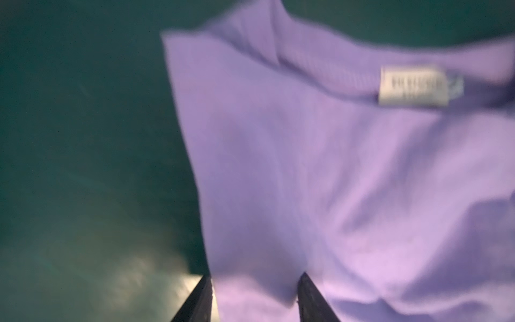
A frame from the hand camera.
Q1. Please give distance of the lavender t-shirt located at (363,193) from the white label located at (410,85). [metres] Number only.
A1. 0.054

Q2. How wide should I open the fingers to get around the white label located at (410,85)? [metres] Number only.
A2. 0.017

